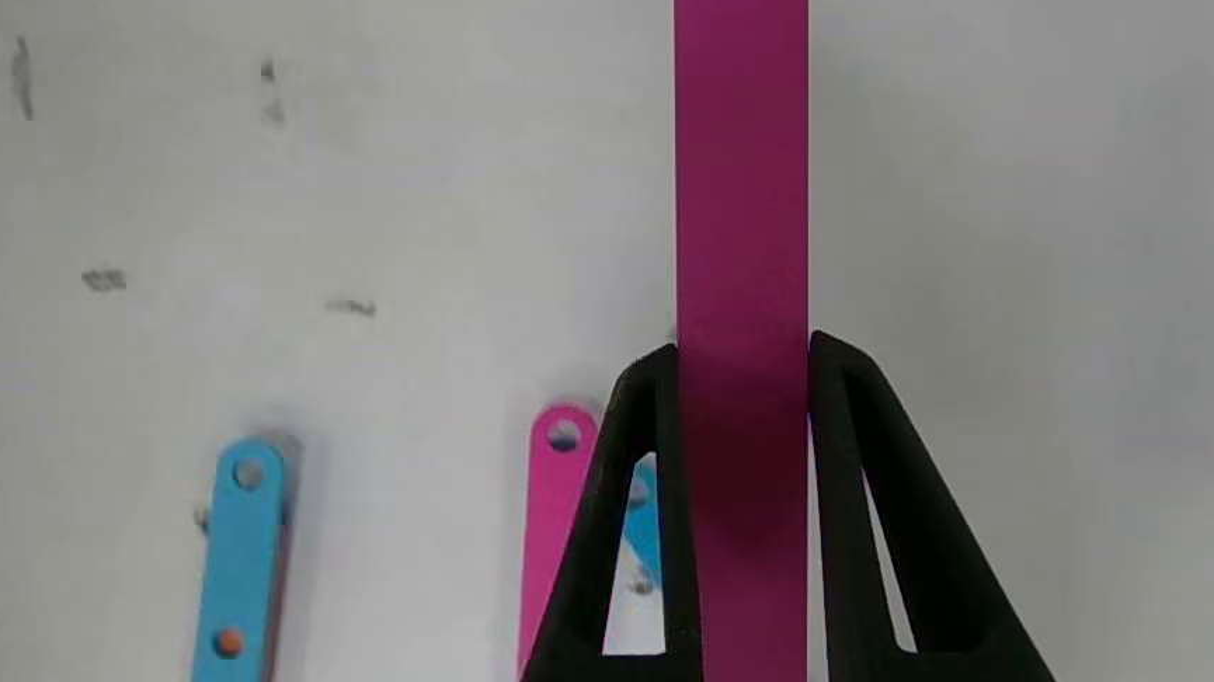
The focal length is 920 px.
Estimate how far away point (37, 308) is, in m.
0.280
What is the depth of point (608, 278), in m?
0.279
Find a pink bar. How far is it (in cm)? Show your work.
Position in the image: (556, 466)
Edge pixels: (518, 661), (569, 406)
Apparent span = sqrt((569 - 518)**2 + (661 - 406)**2) = 260 px
Actual span ~ 7.5 cm
Distance from the camera = focal length * actual span / apparent span = 920 * 7.5 / 260 = 26.5 cm
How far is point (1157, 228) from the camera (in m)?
0.280
